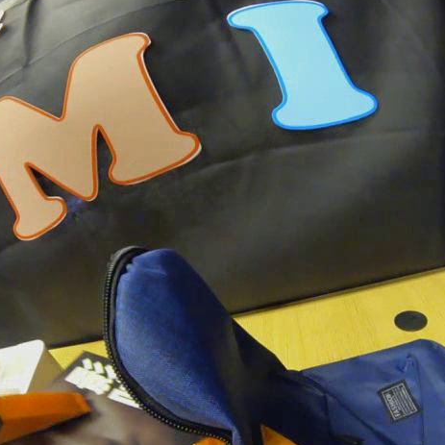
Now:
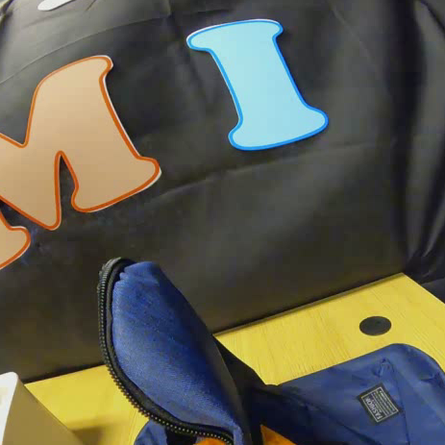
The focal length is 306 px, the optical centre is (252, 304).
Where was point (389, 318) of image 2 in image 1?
[426, 314]
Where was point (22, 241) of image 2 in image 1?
[58, 211]
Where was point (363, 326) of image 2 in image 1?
[398, 319]
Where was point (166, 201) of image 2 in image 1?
[206, 177]
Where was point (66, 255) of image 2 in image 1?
[103, 226]
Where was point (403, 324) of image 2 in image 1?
[438, 321]
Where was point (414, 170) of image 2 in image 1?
out of view
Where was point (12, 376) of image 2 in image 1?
[38, 344]
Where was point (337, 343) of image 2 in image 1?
[369, 334]
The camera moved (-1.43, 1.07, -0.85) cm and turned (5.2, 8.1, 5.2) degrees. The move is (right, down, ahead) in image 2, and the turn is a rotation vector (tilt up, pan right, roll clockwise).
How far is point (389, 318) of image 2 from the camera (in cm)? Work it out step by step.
Match in image 1: (426, 314)
Lens distortion: too large to triangulate
Depth by eye ≈ 47.2 cm
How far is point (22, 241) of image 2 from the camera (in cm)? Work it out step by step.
Match in image 1: (58, 211)
Lens distortion: too large to triangulate
Depth by eye ≈ 36.5 cm
